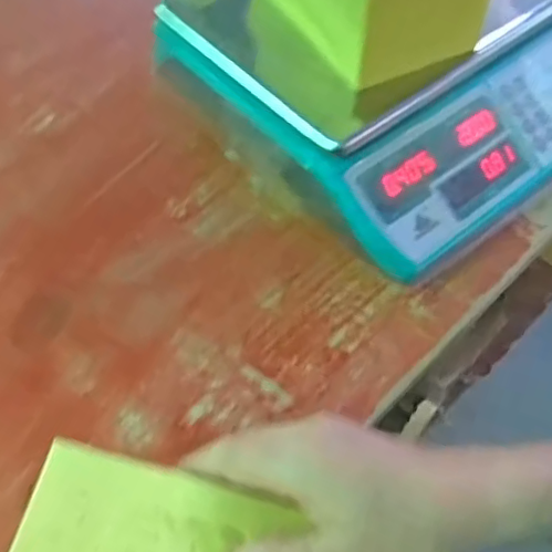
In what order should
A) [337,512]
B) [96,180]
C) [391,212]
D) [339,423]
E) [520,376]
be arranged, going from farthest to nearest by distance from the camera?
[520,376] > [96,180] > [391,212] > [339,423] > [337,512]

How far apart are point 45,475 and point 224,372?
17.8 centimetres

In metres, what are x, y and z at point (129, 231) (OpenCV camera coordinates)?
(-0.120, -0.037, 0.534)

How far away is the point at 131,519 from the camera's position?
31.3cm

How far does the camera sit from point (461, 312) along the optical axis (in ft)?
1.69

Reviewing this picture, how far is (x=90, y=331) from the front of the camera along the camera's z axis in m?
0.49

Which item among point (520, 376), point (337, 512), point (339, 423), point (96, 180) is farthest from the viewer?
point (520, 376)

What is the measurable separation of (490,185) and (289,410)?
242 mm

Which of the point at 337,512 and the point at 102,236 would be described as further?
the point at 102,236

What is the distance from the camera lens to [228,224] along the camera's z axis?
0.55 meters

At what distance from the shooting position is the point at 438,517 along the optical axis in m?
0.30

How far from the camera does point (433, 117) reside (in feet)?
1.66

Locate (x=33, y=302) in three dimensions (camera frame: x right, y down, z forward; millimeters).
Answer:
(-187, 20, 502)

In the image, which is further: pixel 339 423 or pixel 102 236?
pixel 102 236

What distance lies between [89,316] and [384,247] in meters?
0.23

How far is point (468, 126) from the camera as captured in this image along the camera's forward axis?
52.3 cm

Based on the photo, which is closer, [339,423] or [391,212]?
[339,423]

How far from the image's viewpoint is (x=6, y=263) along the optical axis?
20.41 inches

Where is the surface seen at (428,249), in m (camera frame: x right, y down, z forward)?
(0.115, -0.020, 0.494)

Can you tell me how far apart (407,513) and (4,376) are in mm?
310

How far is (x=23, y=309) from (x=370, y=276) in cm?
27.0

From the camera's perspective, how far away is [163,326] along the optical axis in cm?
49.2

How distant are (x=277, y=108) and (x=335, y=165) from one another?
0.208 feet
